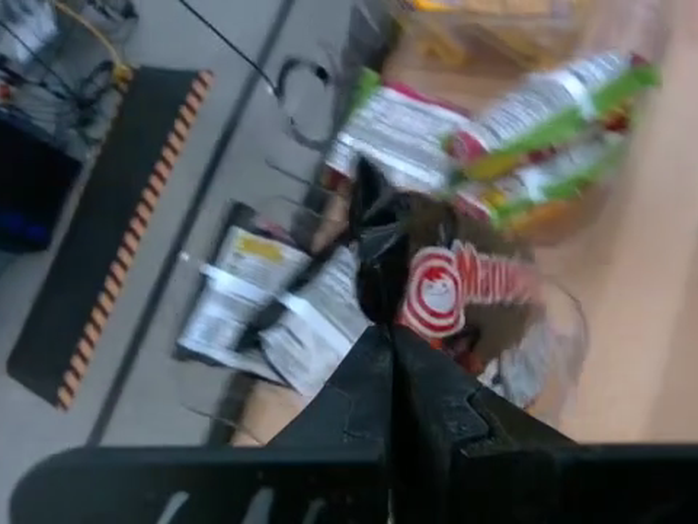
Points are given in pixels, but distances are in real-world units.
Input: Please give distance of the point at (642, 60) from the point at (429, 454). A rough figure will do.
Output: 1 ft
Input: How far does the point at (128, 195) lie from the point of view of this shot? A rough figure will do.
Output: 6 ft
Input: The point at (223, 208) to the point at (582, 159), how far? A rough figure will do.
Output: 5 ft
Input: Is the point at (182, 435) further back in the scene than the point at (642, 60)?
Output: Yes
